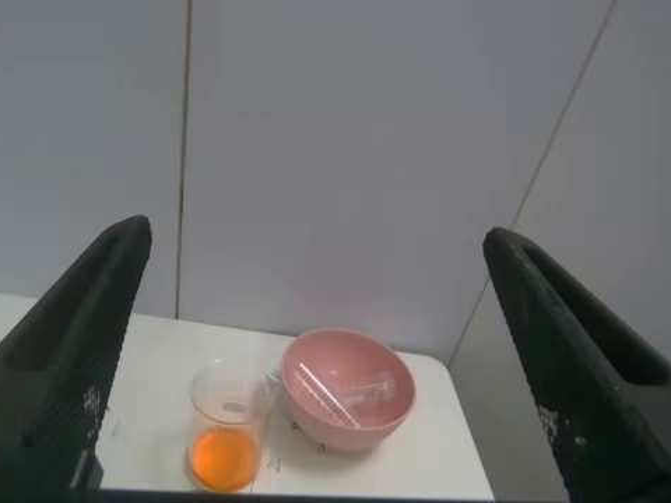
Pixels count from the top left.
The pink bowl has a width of 14.6 cm.
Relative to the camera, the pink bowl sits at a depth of 44.5 cm.
